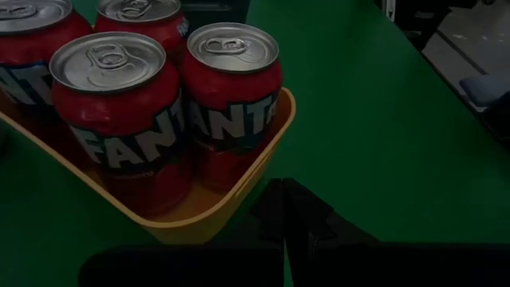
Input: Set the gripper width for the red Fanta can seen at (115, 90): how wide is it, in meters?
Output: Just about 0.06 meters.
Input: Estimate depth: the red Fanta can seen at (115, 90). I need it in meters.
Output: Around 0.12 meters.
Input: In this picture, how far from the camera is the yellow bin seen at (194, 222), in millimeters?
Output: 130 millimeters or so.
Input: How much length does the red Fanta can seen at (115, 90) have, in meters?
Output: About 0.12 meters, I think.
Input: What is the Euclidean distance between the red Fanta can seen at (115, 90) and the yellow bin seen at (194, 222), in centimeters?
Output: They're about 7 centimeters apart.
